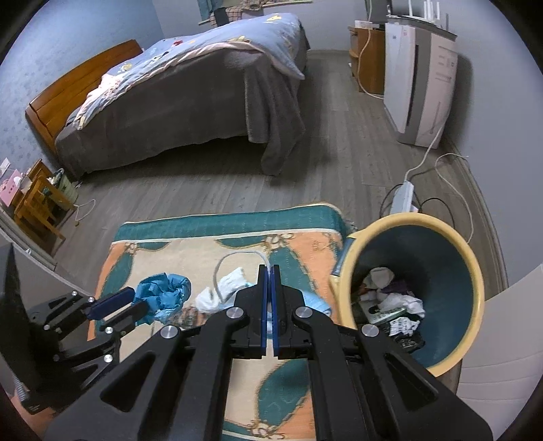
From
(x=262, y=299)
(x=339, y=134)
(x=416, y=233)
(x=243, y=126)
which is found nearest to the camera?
(x=262, y=299)

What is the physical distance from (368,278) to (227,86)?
0.690 m

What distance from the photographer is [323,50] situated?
2.098 metres

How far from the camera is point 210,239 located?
365mm

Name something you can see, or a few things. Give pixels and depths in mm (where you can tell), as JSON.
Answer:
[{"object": "wood floor", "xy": [339, 142], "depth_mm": 839}, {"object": "patterned rug", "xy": [190, 244], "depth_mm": 370}, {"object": "bed", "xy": [190, 102], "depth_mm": 649}, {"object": "yellow-rimmed bin", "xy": [475, 271]}]

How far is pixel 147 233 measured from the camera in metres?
0.403

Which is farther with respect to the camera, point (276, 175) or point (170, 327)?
point (276, 175)

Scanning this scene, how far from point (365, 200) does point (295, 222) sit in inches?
16.06

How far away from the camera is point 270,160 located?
759mm

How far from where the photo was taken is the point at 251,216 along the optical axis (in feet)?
1.215

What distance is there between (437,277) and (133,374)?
45.9 centimetres

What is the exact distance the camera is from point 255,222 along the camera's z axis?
1.183ft

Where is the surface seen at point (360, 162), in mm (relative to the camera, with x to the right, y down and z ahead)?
(363, -236, 748)

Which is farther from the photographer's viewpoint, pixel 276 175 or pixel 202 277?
pixel 276 175

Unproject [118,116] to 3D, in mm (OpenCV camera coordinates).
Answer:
(-750, -528, 741)

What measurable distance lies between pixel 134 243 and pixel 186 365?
0.431m

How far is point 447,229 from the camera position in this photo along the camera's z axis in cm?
25.4

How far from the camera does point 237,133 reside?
71.2 cm
